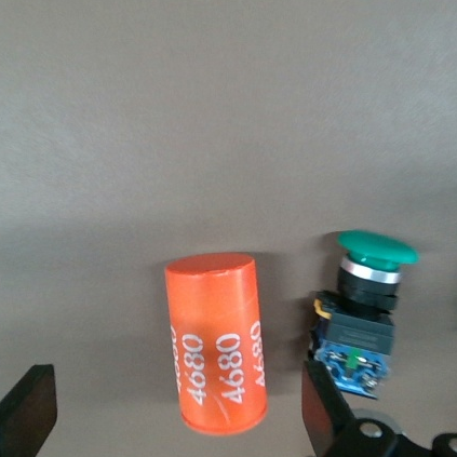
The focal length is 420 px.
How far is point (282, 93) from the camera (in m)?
0.221
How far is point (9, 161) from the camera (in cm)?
24.0
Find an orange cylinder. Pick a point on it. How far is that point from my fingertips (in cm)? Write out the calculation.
Where the fingertips would meet: pixel (181, 372), depth ≈ 16.4 cm
Orange cylinder: pixel (212, 287), depth ≈ 19.6 cm
Forward = object depth - fingertip depth = 19.6 - 16.4 = 3.2 cm
Right of the fingertips ≈ 1.3 cm
Down from the fingertips ≈ -2.8 cm
Total distance = √(forward² + right² + down²) = √(3.2² + 1.3² + (-2.8)²) = 4.4 cm
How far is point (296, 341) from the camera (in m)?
0.236
